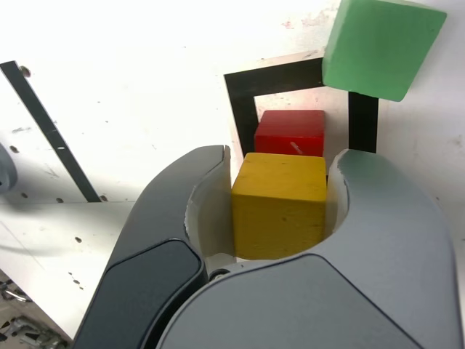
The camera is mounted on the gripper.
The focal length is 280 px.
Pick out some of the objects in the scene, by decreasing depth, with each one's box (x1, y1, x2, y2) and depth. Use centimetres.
1. red block: [254, 111, 325, 157]; 16.9 cm
2. green block: [323, 0, 446, 101]; 12.9 cm

